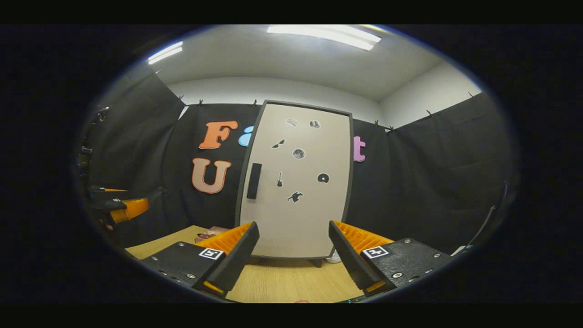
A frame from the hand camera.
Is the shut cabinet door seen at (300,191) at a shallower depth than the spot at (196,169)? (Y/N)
Y
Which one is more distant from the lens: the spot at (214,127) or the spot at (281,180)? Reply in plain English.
The spot at (214,127) is deeper.
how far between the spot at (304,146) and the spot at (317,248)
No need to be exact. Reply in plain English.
The distance is about 440 mm.
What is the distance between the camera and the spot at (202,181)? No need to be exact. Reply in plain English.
It's 989 mm away.
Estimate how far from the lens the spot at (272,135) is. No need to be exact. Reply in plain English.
Close to 479 mm.
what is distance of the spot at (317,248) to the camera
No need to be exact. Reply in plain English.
I'd estimate 452 mm.
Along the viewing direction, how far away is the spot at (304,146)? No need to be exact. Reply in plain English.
Maybe 483 mm.
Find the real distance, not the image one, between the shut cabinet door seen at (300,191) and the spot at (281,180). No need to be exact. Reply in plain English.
Roughly 77 mm in a straight line.
